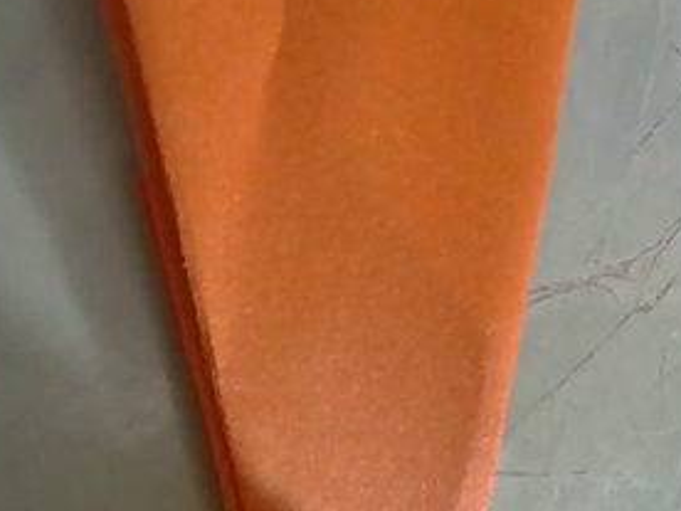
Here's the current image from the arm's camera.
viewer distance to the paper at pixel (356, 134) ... 0.067 meters
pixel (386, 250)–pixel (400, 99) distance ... 0.011 meters
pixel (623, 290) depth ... 0.097 meters
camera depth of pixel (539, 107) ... 0.077 meters
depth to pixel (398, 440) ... 0.075 meters
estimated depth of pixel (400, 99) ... 0.068 meters
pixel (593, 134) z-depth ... 0.089 meters
